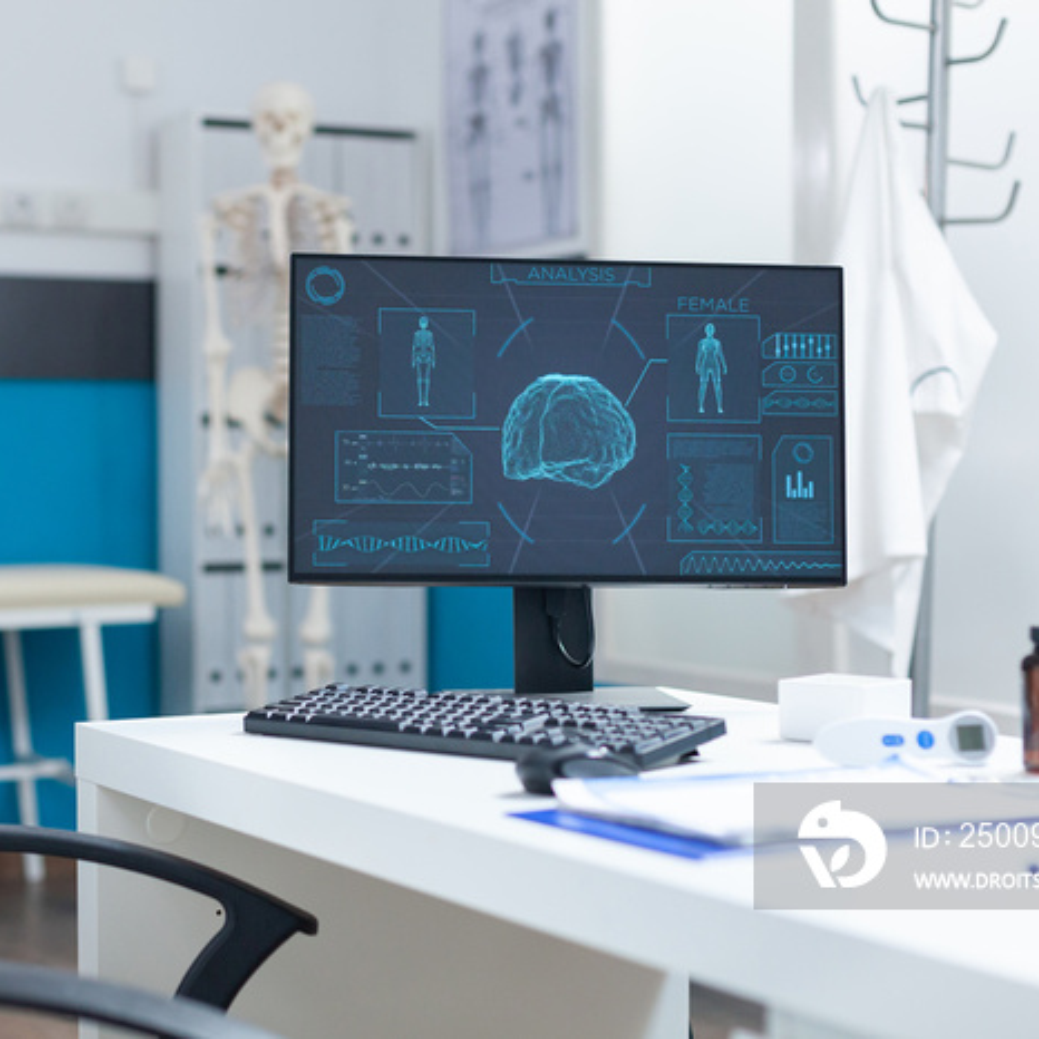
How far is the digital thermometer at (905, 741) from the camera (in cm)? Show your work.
Opposite edges: (813, 740), (997, 737)
Actual size ≈ 13.6 cm
Apparent size = √((997 - 813)² + (740 - 737)²) = 184 px
Focal length ≈ 1730 px
Depth = focal length × actual size / apparent size = 1730 × 13.6 / 184 = 127.9 cm
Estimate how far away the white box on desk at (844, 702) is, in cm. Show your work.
Opposite edges: (778, 710), (911, 702)
Actual size ≈ 11.6 cm
Apparent size = √((911 - 778)² + (710 - 702)²) = 133 px
Depth = focal length × actual size / apparent size = 1730 × 11.6 / 133 = 150.9 cm
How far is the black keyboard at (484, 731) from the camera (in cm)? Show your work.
Opposite edges: (262, 707), (702, 746)
Actual size ≈ 36.5 cm
Apparent size = √((702 - 262)² + (746 - 707)²) = 442 px
Depth = focal length × actual size / apparent size = 1730 × 36.5 / 442 = 142.9 cm
